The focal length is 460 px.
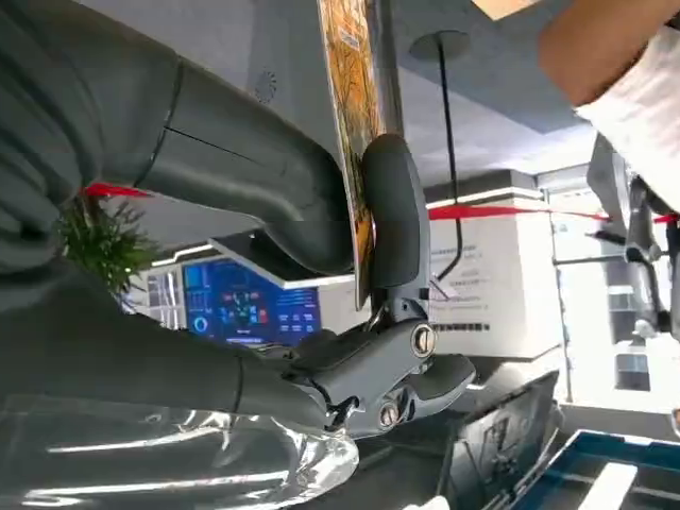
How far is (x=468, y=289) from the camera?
5542 mm

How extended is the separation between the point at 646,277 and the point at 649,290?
0.166 feet

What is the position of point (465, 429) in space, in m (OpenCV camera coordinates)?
(0.696, 0.966, 2.477)

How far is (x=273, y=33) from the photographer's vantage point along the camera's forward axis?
1.251 metres

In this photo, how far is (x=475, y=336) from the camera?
5.442 meters

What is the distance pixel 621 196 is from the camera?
300.1cm

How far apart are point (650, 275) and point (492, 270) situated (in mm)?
3705

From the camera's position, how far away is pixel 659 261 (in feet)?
5.435

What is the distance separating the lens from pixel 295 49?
1.222 meters

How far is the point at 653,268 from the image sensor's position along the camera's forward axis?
1658mm

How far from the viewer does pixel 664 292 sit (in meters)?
1.652

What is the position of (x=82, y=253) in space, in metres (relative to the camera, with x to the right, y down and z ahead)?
(-1.351, -0.008, 2.524)

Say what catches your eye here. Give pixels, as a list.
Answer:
- card (349, 137)
